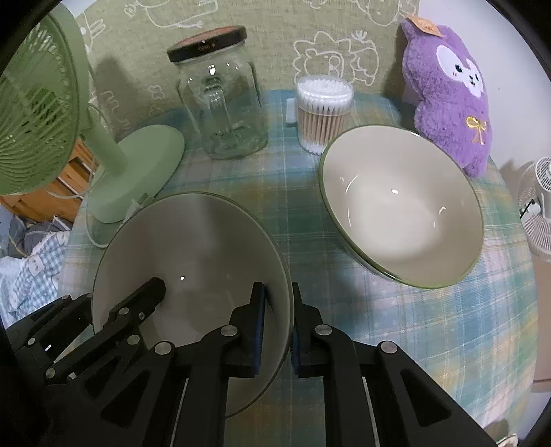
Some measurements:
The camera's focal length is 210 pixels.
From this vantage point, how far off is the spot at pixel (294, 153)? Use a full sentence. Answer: The distance between the camera and the spot at pixel (294, 153) comes out to 0.218 metres.
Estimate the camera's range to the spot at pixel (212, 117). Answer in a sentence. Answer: The distance from the camera to the spot at pixel (212, 117) is 0.160 metres.
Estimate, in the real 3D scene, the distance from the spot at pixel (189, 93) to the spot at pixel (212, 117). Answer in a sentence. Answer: The direct distance between the spot at pixel (189, 93) and the spot at pixel (212, 117) works out to 0.032 metres.
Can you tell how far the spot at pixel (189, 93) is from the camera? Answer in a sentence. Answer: The spot at pixel (189, 93) is at a depth of 0.138 metres.
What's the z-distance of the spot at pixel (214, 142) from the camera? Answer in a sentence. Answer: From the lens, the spot at pixel (214, 142) is about 0.197 metres away.
